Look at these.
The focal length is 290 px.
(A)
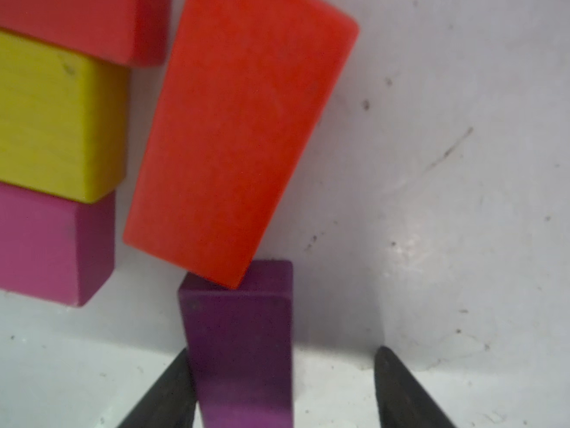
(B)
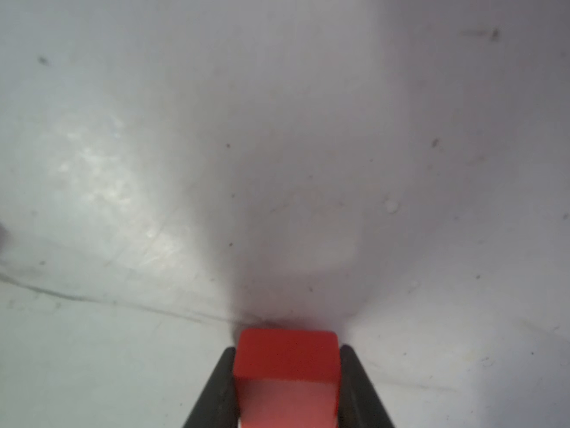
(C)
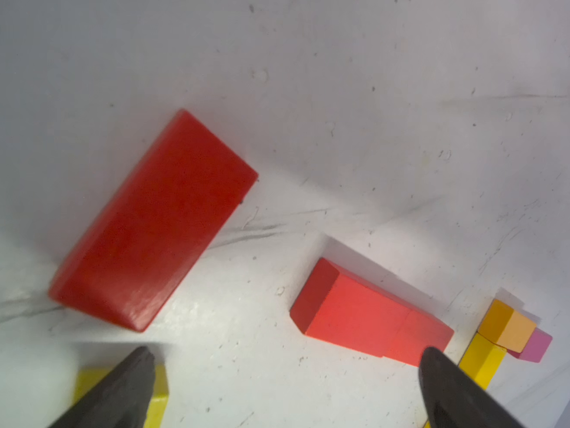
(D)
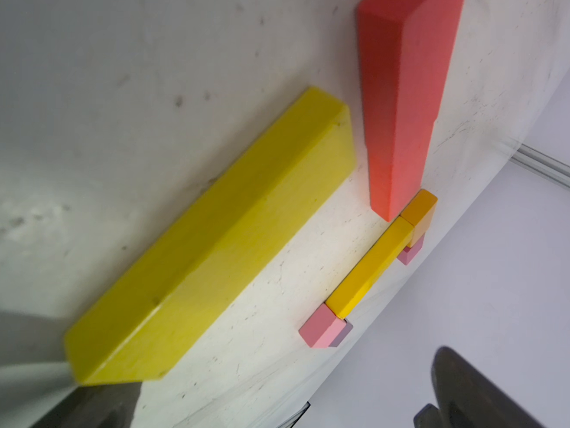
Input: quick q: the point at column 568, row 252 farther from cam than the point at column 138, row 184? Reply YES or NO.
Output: YES.
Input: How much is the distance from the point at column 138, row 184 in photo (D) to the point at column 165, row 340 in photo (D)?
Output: A straight line from the point at column 138, row 184 in photo (D) to the point at column 165, row 340 in photo (D) would be 41 millimeters long.
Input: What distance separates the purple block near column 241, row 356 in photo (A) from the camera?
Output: The depth of the purple block near column 241, row 356 in photo (A) is 82 millimeters.
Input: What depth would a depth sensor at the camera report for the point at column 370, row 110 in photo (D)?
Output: As far as I can tell, the point at column 370, row 110 in photo (D) is 103 millimeters from the camera.
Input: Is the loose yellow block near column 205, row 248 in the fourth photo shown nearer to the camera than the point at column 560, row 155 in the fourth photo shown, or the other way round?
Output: Of the two, the point at column 560, row 155 in the fourth photo shown and the loose yellow block near column 205, row 248 in the fourth photo shown, the one nearest the camera is the loose yellow block near column 205, row 248 in the fourth photo shown.
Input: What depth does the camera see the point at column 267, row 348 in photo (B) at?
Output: The camera sees the point at column 267, row 348 in photo (B) at a depth of 89 millimeters.
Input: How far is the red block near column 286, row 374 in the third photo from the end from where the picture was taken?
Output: The red block near column 286, row 374 in the third photo from the end has a depth from the camera of 84 millimeters.
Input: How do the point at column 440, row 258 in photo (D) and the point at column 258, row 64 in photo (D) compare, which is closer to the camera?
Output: For the point at column 440, row 258 in photo (D) versus the point at column 258, row 64 in photo (D), closer to the camera is the point at column 258, row 64 in photo (D).
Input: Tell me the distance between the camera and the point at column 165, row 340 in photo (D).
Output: Relative to the camera, the point at column 165, row 340 in photo (D) sits at a depth of 80 millimeters.
